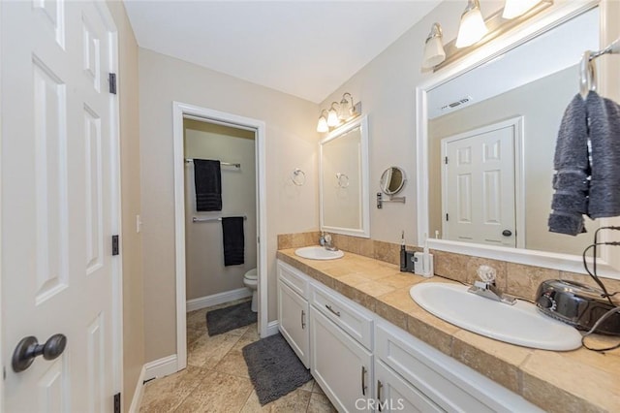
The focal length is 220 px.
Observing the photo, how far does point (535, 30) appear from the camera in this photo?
0.95 meters

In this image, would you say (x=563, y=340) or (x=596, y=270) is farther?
(x=596, y=270)

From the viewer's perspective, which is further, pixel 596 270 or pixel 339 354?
pixel 339 354

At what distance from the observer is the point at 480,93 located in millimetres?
1162

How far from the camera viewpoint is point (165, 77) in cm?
167

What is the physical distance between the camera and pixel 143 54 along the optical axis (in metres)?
1.59

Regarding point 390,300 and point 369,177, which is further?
point 369,177

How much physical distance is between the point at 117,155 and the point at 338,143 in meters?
1.69

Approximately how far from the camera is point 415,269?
1.36 metres

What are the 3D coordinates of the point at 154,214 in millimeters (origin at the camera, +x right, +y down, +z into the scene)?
(-1157, 61, 1606)

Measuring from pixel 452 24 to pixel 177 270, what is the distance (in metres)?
2.44

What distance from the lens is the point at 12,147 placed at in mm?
478

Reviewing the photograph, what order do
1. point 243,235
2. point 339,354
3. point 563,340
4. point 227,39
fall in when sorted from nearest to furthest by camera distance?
point 563,340
point 339,354
point 227,39
point 243,235

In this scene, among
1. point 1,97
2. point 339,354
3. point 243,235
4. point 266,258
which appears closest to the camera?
point 1,97

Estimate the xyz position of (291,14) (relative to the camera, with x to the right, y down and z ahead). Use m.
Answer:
(-0.12, -1.20, 1.34)

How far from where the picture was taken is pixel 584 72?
703mm

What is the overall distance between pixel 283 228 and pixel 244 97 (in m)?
1.30

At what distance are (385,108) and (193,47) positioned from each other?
59.4 inches

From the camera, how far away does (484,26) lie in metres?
1.04

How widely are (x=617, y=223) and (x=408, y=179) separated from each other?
87 cm

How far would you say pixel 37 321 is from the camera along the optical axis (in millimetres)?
536

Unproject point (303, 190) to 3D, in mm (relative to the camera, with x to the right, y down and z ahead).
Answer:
(-68, -172, 2322)

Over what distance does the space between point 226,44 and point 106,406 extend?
2171mm
